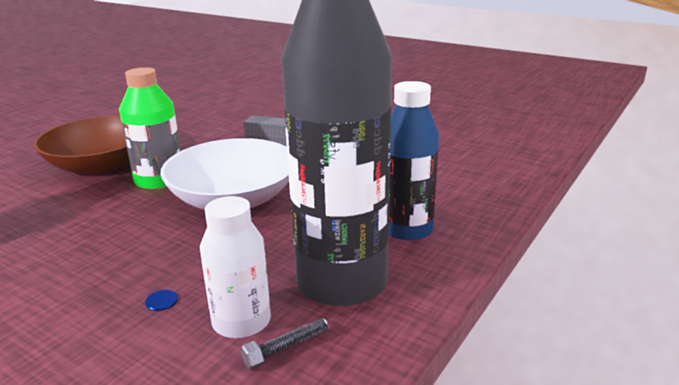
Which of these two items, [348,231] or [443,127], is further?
[443,127]

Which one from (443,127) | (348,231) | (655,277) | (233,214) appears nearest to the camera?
(233,214)

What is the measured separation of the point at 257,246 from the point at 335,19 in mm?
160

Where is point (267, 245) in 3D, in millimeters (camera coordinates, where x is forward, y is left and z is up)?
(533, 66, -49)

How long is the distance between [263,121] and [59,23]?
1.046 m

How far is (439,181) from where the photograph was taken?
64.2 centimetres

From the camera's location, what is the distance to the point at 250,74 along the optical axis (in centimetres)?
103.4

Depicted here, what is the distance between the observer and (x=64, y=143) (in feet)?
2.353

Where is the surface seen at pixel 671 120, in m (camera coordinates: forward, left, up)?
(2.464, -1.401, 0.302)

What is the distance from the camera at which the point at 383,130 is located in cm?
40.5

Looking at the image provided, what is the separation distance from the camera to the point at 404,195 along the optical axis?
1.691ft

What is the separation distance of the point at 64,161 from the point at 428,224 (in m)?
0.401

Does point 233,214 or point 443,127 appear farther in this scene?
point 443,127

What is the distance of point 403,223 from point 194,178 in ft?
0.797

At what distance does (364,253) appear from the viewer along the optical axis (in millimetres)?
436

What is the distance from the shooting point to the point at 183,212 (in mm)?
593

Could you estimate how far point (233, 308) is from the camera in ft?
1.349

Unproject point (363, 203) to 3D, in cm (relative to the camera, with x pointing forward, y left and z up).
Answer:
(41.6, -1.7, -0.8)

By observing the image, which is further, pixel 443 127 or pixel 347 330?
pixel 443 127

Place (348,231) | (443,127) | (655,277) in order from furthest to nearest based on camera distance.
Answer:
(655,277) > (443,127) > (348,231)

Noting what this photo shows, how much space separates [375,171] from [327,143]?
4.3 centimetres

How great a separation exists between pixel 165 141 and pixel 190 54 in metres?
0.600

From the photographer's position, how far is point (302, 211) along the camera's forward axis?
0.428m
